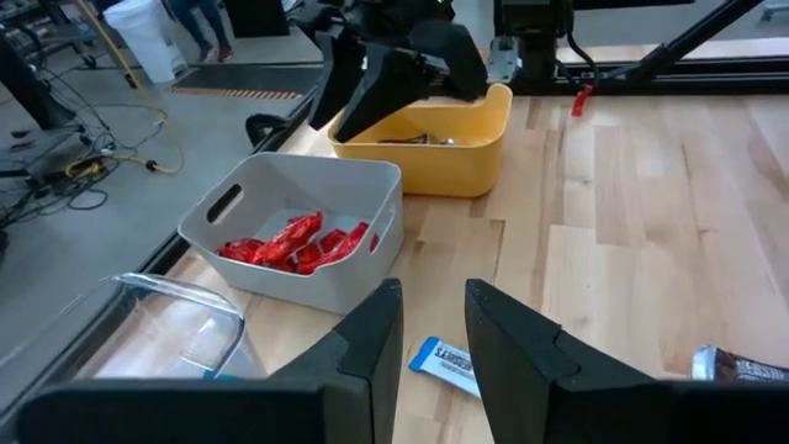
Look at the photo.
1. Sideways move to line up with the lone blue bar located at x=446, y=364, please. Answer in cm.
Best guess: 2.7 cm right.
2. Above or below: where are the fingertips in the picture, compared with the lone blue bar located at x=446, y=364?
The fingertips appear above the lone blue bar located at x=446, y=364 in the picture.
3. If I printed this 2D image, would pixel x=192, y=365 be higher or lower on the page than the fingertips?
Pixel x=192, y=365 is lower in the 2D image.
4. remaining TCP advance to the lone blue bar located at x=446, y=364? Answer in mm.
157 mm from the fingertips.
